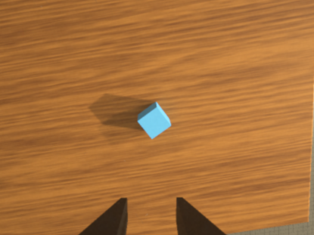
1. How far is the cube at <153, 120> beyond where the jaws currently end, along the gripper axis (centimeters)? Just the number.
15
